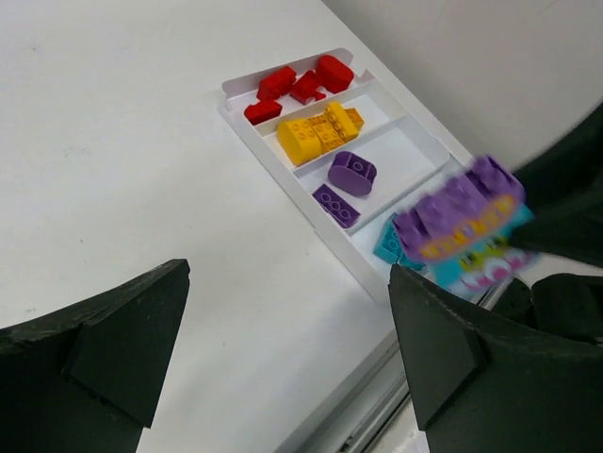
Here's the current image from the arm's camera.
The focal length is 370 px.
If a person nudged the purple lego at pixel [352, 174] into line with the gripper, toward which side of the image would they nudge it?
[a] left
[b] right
a

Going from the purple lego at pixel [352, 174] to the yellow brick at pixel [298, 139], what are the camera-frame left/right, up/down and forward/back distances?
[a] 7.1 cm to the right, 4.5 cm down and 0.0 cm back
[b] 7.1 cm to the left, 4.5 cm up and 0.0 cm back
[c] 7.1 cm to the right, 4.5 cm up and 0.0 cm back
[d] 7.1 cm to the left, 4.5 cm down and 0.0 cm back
b

